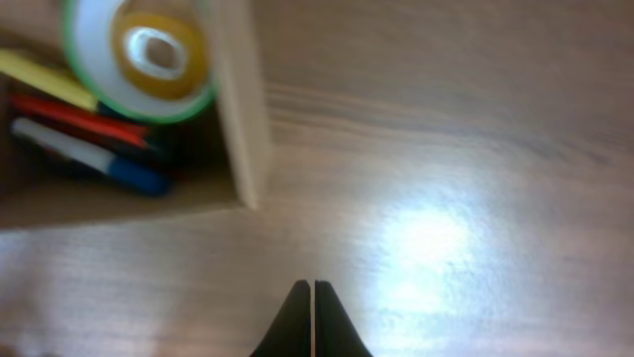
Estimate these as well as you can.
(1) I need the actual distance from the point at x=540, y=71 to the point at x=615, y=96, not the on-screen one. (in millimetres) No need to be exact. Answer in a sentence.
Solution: A string stretched from the point at x=540, y=71 to the point at x=615, y=96 would measure 68 millimetres.
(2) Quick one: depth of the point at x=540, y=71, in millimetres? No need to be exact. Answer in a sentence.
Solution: Relative to the camera, the point at x=540, y=71 sits at a depth of 244 millimetres.
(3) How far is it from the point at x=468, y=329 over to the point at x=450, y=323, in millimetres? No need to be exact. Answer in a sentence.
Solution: The segment joining the point at x=468, y=329 and the point at x=450, y=323 has a length of 24 millimetres.
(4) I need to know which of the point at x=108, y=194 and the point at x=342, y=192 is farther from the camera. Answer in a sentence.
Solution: When the point at x=108, y=194 and the point at x=342, y=192 are compared by camera distance, the farther is the point at x=342, y=192.
